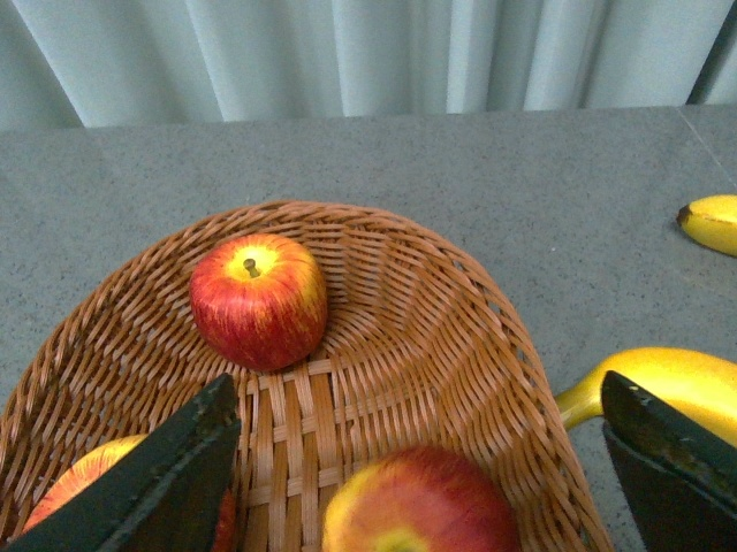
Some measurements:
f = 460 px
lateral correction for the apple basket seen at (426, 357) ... Right
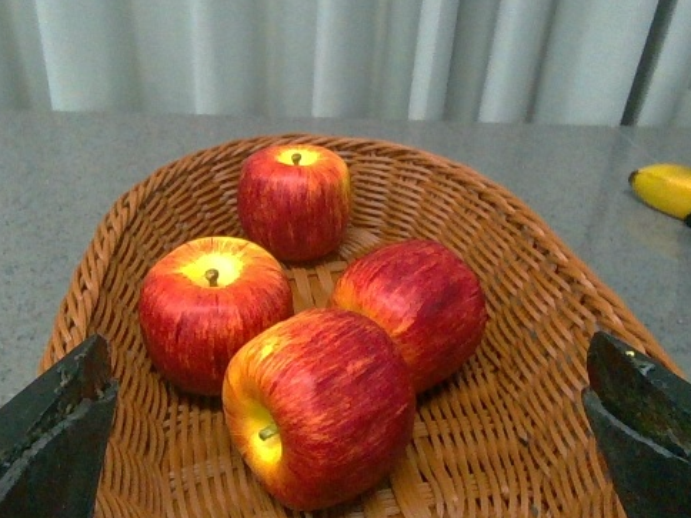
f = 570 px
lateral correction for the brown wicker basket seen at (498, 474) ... Right
